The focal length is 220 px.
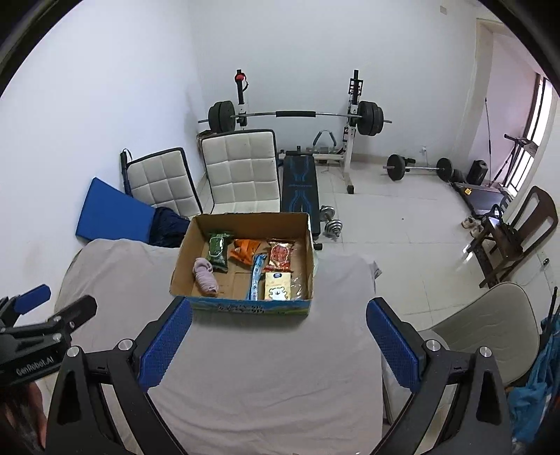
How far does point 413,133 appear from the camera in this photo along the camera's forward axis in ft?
5.710

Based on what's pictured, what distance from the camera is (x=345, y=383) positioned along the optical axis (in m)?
0.367

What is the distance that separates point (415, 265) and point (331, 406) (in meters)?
1.275

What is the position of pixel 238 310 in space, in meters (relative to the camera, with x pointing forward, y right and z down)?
(0.482, -0.102, 0.181)

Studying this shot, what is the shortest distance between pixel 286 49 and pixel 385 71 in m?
0.875

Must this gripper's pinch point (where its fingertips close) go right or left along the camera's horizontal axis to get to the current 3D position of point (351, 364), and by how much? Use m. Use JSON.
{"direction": "right", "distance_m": 0.151}

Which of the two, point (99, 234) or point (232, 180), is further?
point (232, 180)

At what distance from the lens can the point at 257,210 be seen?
1137 millimetres

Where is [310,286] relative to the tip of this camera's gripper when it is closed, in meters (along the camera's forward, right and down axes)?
(0.333, 0.061, 0.078)

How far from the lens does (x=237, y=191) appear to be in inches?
45.13

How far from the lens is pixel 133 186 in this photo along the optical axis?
0.931 m

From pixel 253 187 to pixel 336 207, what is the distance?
0.802 metres

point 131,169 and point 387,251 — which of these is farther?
point 387,251

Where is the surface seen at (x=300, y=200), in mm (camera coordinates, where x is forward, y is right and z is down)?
(1534, 131, -245)

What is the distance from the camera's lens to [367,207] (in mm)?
1662

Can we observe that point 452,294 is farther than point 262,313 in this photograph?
Yes

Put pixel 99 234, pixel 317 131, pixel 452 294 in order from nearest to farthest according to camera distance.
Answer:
pixel 99 234 < pixel 452 294 < pixel 317 131

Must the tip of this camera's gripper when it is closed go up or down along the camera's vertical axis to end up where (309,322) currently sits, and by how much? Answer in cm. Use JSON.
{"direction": "down", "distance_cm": 17.1}

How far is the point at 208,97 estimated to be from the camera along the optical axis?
1626mm

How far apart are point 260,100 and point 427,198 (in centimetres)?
179.7

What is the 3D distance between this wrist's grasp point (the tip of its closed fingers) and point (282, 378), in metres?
0.383

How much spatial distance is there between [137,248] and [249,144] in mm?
685

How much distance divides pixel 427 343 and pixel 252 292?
472mm

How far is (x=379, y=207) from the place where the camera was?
1.654 meters

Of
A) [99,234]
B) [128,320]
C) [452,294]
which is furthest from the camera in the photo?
[452,294]

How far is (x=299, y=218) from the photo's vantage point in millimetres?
564

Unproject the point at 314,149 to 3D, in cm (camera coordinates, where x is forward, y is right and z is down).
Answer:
(196.1, 30.8, -81.3)
